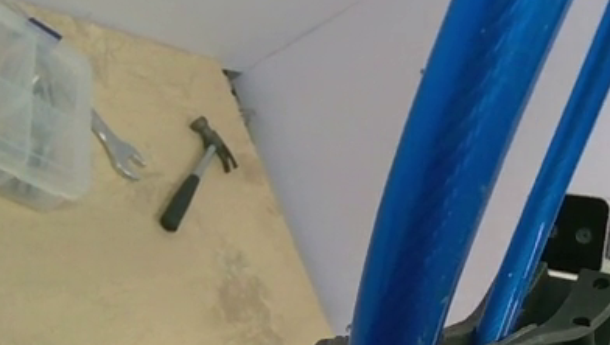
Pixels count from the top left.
What is the depth value of the point at x=27, y=193? (in inches) Answer in a sentence.
Looking through the camera, the point at x=27, y=193 is about 20.2 inches away.
Is it more than 11 inches from the camera to the point at x=97, y=111?
yes
Is the point at x=251, y=282 less than 60 inches out from the lens?
yes
Give an estimate of the distance between the point at x=293, y=103 and the point at x=251, y=282. (in inches) Answer in a sentence.
distance from the point at x=293, y=103 to the point at x=251, y=282 is roughly 11.0 inches
Taking depth into account, what's the distance between the point at x=97, y=111 and the point at x=168, y=67? (in inches) Answer in a sentence.
The Euclidean distance from the point at x=97, y=111 to the point at x=168, y=67 measures 5.9 inches.
Any idea how far the point at x=13, y=195 is from the point at x=254, y=342? (in inches) Answer in a sentence.
The actual distance between the point at x=13, y=195 and the point at x=254, y=342 is close to 10.5 inches.
Which is closer: the point at x=168, y=67, the point at x=293, y=103? Answer in a sentence.
Looking at the point at x=168, y=67 and the point at x=293, y=103, what sits nearer the lens is the point at x=168, y=67.
From this vantage point, how far off is the point at x=254, y=342? (in inches) Answer in a sentence.
The estimated depth of the point at x=254, y=342 from the camera is 26.4 inches.
